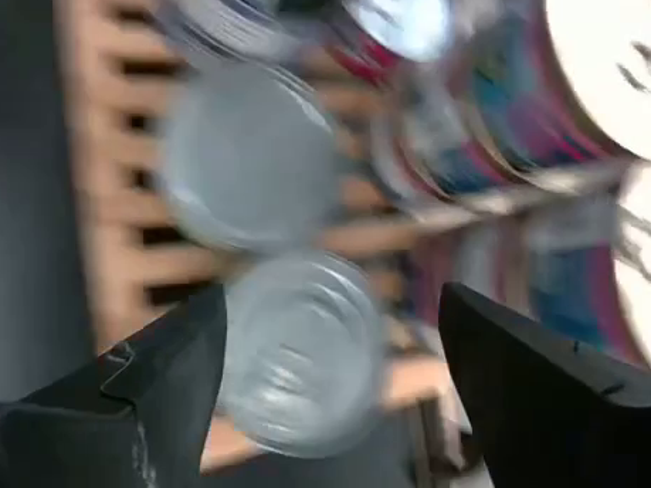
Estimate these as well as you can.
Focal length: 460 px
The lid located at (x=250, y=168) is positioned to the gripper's left.
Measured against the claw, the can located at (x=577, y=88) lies right.
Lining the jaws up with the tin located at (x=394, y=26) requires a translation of 41 millimetres right and 71 millimetres up.
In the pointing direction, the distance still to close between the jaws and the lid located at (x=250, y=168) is 100 millimetres.
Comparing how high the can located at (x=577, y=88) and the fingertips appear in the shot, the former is higher.
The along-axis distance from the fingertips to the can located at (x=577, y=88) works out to 70 millimetres.
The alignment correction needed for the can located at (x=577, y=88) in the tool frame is 86 millimetres right and 46 millimetres up.
